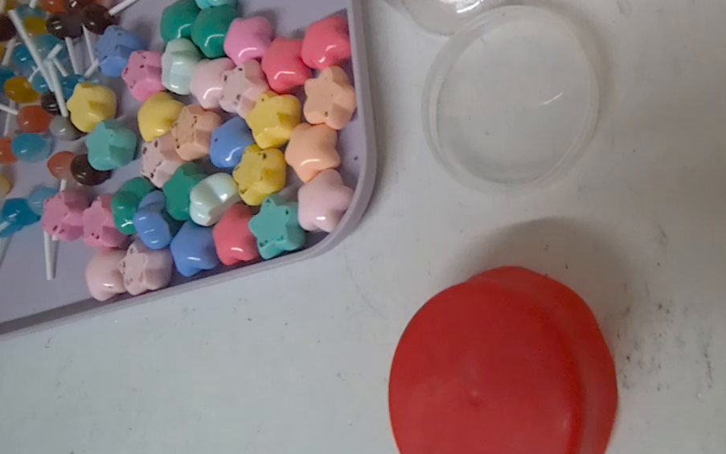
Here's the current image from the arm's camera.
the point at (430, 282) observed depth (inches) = 8.1
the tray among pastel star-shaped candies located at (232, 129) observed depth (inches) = 10.1
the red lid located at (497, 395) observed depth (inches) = 6.1
